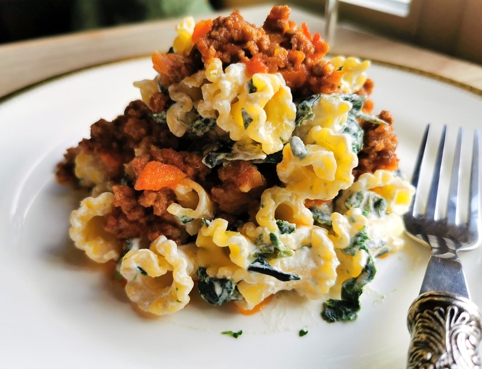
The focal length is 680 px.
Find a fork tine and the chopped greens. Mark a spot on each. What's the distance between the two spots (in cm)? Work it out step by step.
Fork tine: pixel (454, 182), depth ≈ 32.4 cm
Chopped greens: pixel (351, 286), depth ≈ 28.2 cm
Gap in the image plane ≈ 7.1 cm
Depth gap = 32.4 - 28.2 = 4.2 cm
Total distance = √(gap in the image plane² + depth gap²) = √(7.1² + 4.2²) = 8.2 cm
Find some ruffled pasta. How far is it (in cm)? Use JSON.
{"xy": [301, 265], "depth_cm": 27.8}
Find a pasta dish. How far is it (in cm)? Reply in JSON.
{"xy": [241, 174], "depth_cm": 28.0}
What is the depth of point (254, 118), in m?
0.264
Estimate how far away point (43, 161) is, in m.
0.352
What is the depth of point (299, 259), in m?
0.279
